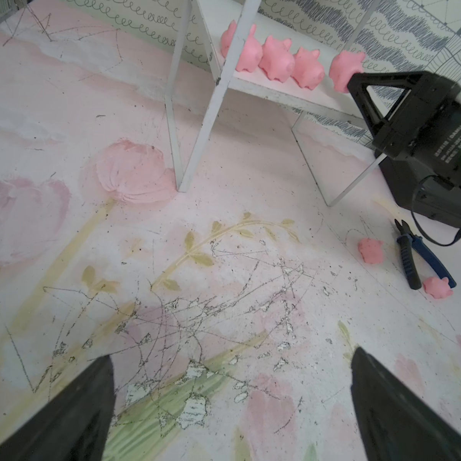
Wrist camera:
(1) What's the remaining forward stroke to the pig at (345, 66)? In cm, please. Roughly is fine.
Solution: 27 centimeters.
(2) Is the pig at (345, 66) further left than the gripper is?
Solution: No.
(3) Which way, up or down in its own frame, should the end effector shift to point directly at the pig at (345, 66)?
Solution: Up.
